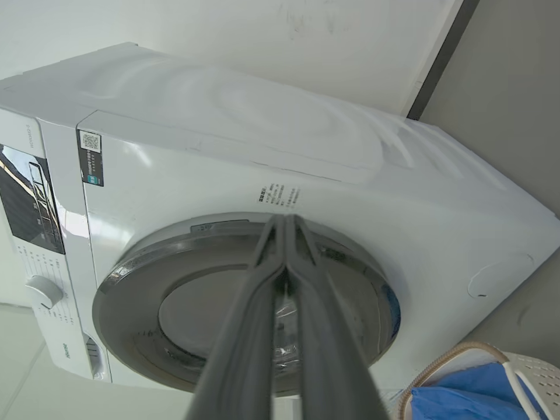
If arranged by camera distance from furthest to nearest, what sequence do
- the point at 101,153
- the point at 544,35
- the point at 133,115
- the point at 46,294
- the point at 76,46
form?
the point at 76,46 → the point at 544,35 → the point at 46,294 → the point at 133,115 → the point at 101,153

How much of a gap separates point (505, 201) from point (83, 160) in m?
0.599

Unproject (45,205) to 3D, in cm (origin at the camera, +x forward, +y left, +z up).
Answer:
(35.4, 29.3, 0.5)

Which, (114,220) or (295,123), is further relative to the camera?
(295,123)

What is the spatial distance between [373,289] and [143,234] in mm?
320

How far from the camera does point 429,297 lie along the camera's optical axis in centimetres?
49.9

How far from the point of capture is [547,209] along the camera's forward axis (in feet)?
1.607

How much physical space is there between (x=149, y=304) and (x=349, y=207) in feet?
1.084

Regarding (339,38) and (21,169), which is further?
(339,38)

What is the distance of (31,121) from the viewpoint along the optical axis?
293mm

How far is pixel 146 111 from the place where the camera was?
36.6cm

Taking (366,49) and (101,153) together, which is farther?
(366,49)

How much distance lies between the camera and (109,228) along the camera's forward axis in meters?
0.370

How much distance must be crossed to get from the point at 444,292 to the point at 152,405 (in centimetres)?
116.0

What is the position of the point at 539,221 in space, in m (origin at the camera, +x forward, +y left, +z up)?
(0.426, -0.394, -0.017)

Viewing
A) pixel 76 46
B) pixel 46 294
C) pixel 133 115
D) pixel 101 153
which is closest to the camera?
pixel 101 153

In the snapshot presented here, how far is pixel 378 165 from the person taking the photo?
0.429m

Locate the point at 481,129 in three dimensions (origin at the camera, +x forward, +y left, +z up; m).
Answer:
(0.678, -0.482, 0.192)

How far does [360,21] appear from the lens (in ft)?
2.504

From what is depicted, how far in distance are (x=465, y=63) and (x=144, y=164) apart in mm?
858

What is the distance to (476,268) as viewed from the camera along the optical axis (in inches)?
18.21

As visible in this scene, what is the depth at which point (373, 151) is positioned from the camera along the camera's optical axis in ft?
1.575

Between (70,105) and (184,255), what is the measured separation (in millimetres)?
216
